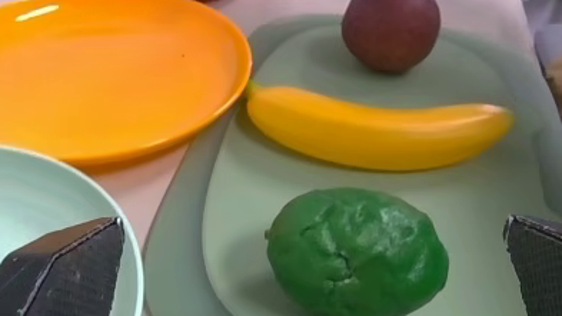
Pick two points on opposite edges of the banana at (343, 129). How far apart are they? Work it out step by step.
Real span ≈ 13.3 cm
Opposite edges: (252, 121), (495, 143)
Apparent span = √((495 - 252)² + (143 - 121)²) = 244 px
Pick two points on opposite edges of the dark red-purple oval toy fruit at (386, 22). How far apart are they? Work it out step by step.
Real span ≈ 6.0 cm
Opposite edges: (349, 4), (432, 45)
Apparent span = √((432 - 349)² + (45 - 4)²) = 93 px
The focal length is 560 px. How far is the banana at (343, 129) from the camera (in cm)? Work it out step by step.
Depth = focal length × real span / apparent span = 560 × 13.3 / 244 = 30.5 cm
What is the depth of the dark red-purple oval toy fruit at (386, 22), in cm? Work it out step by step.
Depth = focal length × real span / apparent span = 560 × 6.0 / 93 = 36.1 cm
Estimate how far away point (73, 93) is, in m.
0.342
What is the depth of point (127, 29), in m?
0.401
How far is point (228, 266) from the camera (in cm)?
24.3
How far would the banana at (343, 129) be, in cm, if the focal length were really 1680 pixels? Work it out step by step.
Depth = focal length × real span / apparent span = 1680 × 13.3 / 244 = 91.6 cm
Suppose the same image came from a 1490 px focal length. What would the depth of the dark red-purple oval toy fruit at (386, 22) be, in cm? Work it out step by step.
Depth = focal length × real span / apparent span = 1490 × 6.0 / 93 = 96.1 cm
